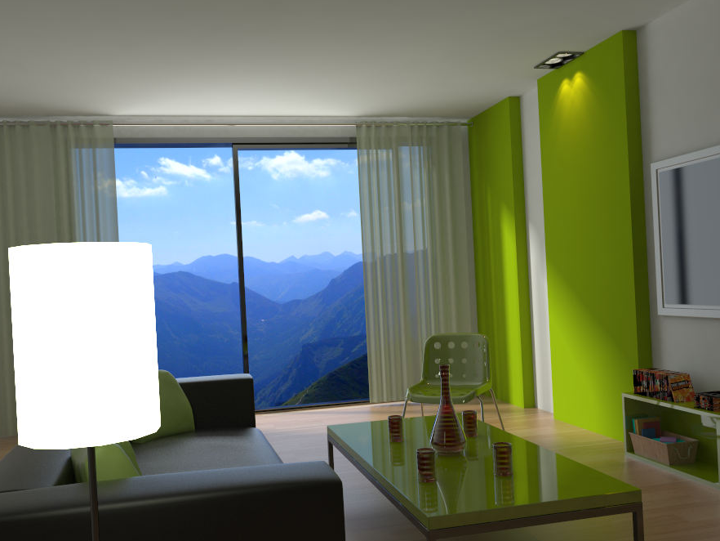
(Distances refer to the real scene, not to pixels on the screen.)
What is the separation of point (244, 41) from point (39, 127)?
2.48 meters

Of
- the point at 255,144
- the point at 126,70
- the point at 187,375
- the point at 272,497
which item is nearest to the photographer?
the point at 272,497

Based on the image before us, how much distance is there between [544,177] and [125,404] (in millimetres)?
4711

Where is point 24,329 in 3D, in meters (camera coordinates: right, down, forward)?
(-0.66, 0.12, 1.40)

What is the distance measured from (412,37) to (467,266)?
2779mm

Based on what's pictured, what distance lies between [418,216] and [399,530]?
12.7 feet

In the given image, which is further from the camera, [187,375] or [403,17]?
[187,375]

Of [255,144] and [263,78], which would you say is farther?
[255,144]

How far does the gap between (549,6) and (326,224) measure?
885 cm

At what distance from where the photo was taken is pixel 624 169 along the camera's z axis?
183 inches

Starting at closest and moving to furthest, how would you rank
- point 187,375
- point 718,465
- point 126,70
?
1. point 718,465
2. point 126,70
3. point 187,375

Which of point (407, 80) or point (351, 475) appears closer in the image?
point (351, 475)

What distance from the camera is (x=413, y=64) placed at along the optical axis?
5108 mm

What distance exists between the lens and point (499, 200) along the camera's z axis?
21.1ft

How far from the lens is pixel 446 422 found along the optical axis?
321cm

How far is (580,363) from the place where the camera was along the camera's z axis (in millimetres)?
5231

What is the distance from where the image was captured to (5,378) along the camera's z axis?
5824 mm

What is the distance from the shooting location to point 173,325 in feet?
40.2

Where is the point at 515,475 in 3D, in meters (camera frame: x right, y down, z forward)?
(0.61, 0.81, 2.85)

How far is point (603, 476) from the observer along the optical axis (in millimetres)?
2785

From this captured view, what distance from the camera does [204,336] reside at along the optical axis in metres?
12.4

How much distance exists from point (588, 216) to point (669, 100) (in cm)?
98

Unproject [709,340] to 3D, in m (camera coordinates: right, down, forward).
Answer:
(1.97, 0.39, 4.10)
